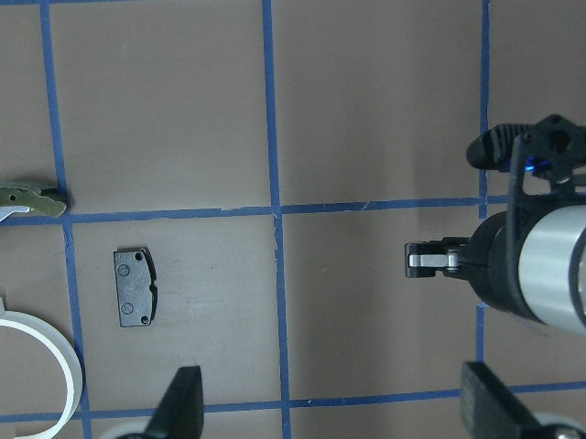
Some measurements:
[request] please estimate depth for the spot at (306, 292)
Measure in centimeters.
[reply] Maybe 50.4 centimeters.
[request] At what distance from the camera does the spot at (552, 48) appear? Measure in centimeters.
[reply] Its depth is about 48.1 centimeters.
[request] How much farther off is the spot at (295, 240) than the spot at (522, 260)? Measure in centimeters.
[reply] Around 25.5 centimeters deeper.
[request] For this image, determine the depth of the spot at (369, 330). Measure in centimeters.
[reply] Looks like 51.2 centimeters.
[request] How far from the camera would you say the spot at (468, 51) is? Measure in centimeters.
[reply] 47.8 centimeters from the camera.
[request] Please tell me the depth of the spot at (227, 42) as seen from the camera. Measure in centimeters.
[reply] Roughly 46.7 centimeters.
